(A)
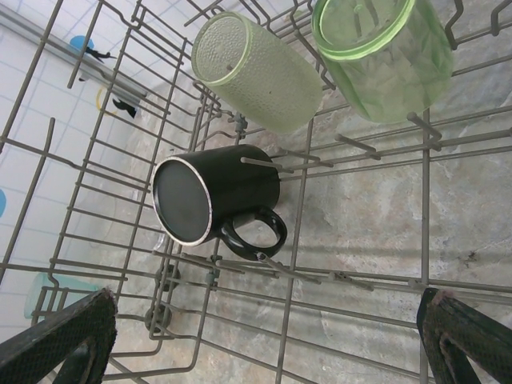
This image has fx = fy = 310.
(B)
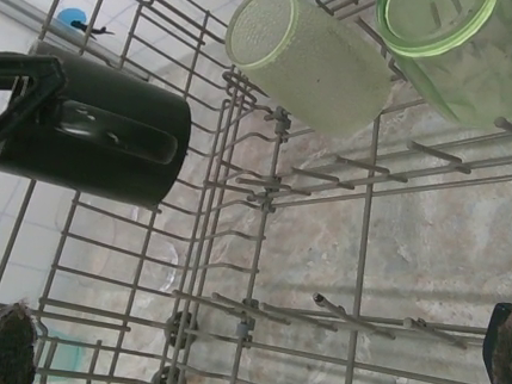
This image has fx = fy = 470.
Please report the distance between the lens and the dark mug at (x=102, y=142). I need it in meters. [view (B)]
Roughly 0.244 meters.
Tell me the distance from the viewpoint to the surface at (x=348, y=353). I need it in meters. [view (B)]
Roughly 0.345 meters.
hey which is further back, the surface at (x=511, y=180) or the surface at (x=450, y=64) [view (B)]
The surface at (x=511, y=180).
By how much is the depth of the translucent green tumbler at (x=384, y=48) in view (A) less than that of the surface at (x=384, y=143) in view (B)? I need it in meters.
0.207 meters.
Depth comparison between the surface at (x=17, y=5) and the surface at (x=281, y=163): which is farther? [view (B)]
The surface at (x=17, y=5).
